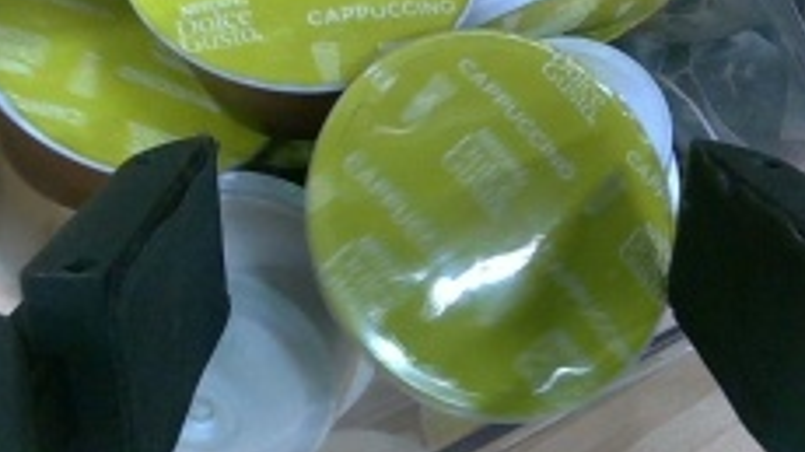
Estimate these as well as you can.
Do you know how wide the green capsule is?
About 46 millimeters.

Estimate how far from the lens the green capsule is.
About 99 millimeters.

